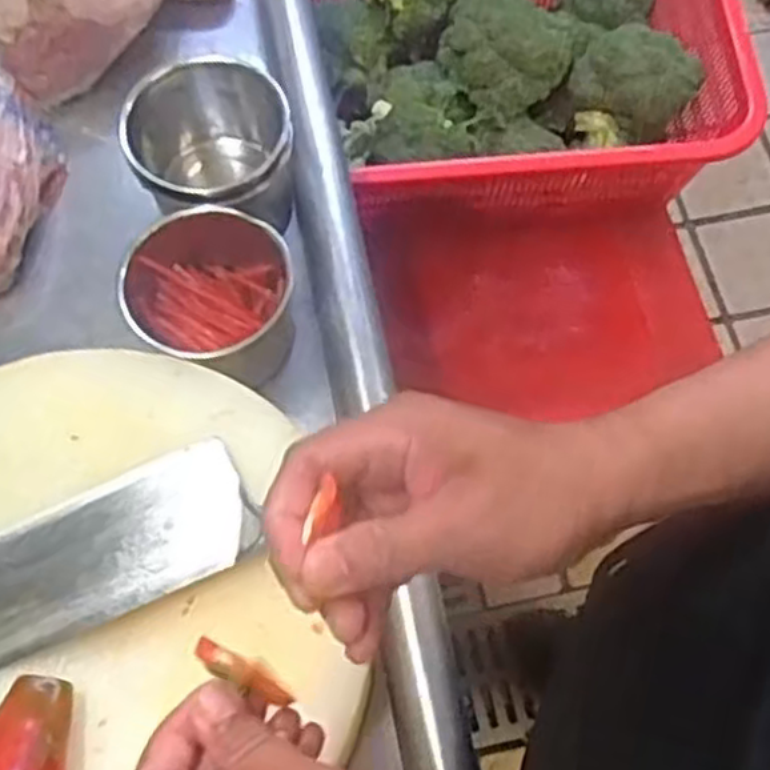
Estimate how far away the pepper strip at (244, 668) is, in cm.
37.6
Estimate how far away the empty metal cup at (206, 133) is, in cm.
70.2
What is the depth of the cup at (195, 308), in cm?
67.8
